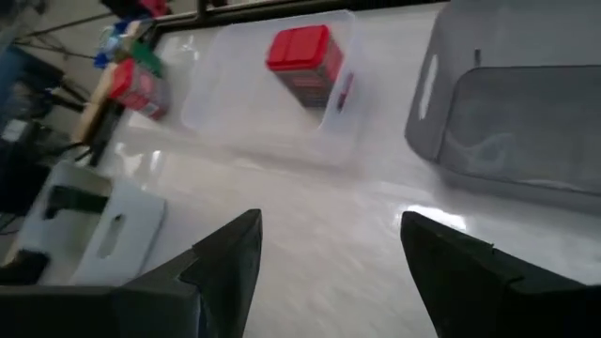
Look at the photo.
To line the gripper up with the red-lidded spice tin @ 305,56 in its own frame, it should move 0.010 meters left and 0.056 meters up.
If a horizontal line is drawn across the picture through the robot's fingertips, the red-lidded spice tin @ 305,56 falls above it.
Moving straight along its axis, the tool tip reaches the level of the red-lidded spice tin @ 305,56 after 0.204 meters.
